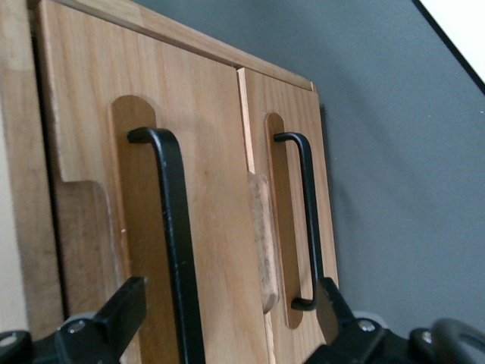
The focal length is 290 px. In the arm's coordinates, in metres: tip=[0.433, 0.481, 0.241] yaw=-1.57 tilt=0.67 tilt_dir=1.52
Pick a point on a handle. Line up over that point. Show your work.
Handle: pixel (164, 142)
Spot straight below the gripper: (227, 282)
Gap right in the image: about -0.019 m
Gap up in the image: about 0.074 m
Image right, in the arm's axes = (cos(yaw), sin(yaw)) = (cos(-1.57), sin(-1.57)) = (0.001, -1.000)
Image up, in the arm's axes = (-sin(yaw), cos(yaw)) = (1.000, 0.001)
Move = gap right * image right + gap up * image up = -0.019 * (0.001, -1.000) + 0.074 * (1.000, 0.001) = (0.074, 0.019) m
Goal = tip + move = (0.433, 0.481) + (0.074, 0.019) = (0.507, 0.500) m
Length of the move = sqrt(0.074^2 + 0.019^2) = 0.076 m
Lined up already (within 0.02 m)? 0.076 >= 0.02, so no
